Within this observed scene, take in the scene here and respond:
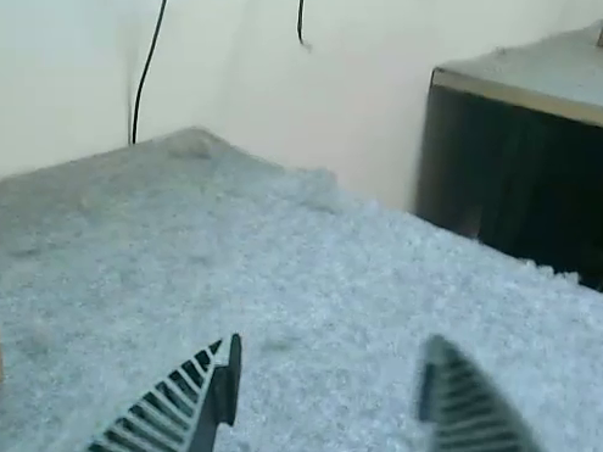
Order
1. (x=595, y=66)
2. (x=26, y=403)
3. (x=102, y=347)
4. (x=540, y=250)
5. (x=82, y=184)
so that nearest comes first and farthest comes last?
(x=26, y=403) → (x=102, y=347) → (x=82, y=184) → (x=595, y=66) → (x=540, y=250)

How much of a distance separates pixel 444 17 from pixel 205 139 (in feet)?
1.898

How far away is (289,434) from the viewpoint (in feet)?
0.848

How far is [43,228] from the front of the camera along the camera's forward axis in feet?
1.325

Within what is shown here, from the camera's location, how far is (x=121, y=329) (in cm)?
31.4

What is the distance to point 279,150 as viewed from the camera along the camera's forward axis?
2.478 ft

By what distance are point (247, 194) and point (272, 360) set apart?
20.7cm

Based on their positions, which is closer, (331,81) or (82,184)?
(82,184)

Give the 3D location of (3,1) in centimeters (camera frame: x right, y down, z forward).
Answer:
(-23.3, -17.5, 42.9)

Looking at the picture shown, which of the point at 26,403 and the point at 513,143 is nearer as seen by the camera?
the point at 26,403

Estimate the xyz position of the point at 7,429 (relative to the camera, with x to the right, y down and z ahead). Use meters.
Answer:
(-0.136, 0.094, 0.248)

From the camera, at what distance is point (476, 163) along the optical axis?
4.086ft

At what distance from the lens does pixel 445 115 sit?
1.099m

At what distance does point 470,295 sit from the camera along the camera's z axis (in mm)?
370

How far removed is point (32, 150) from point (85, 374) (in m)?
0.284

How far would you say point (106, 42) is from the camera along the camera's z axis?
0.507 meters

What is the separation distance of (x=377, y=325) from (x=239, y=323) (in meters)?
0.084

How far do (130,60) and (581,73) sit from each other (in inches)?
33.80

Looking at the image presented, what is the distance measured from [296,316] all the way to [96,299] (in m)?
0.124

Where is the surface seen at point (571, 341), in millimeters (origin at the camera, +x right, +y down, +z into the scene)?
(163, 70, 336)

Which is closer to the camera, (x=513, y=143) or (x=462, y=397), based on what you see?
(x=462, y=397)

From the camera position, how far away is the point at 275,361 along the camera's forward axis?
0.985 ft

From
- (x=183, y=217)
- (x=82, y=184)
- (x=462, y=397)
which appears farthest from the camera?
(x=82, y=184)
